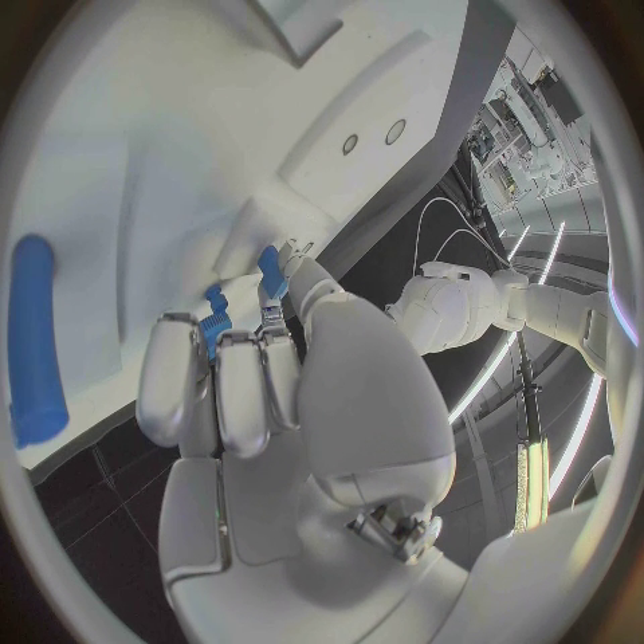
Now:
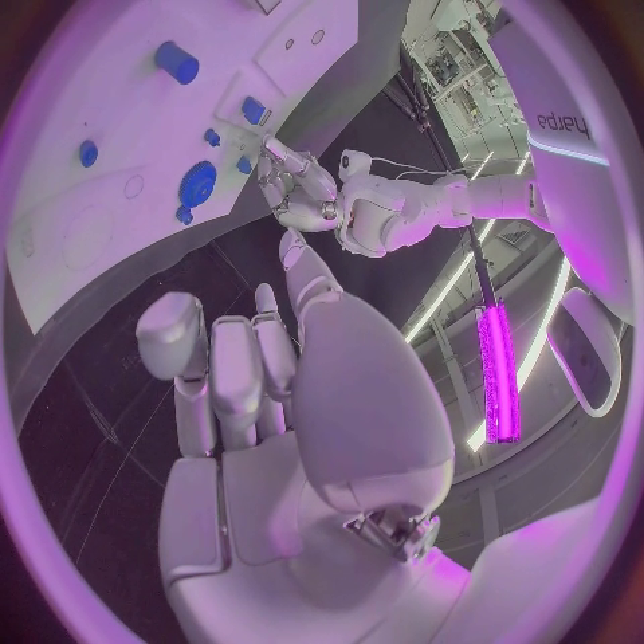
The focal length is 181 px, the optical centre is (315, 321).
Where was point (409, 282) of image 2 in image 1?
[447, 385]
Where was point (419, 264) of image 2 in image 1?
[458, 366]
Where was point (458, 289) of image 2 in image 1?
[494, 379]
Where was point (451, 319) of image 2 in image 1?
[484, 411]
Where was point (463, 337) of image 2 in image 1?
[496, 431]
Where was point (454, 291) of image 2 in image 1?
[490, 382]
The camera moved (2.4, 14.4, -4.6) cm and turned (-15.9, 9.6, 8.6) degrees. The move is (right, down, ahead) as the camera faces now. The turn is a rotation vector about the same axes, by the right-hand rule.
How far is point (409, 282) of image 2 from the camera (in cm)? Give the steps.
In image 1: (447, 385)
Lens distortion: too large to triangulate
Estimated depth ≈ 118.4 cm
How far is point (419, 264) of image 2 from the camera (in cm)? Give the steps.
In image 1: (458, 366)
Lens distortion: too large to triangulate
Estimated depth ≈ 115.1 cm
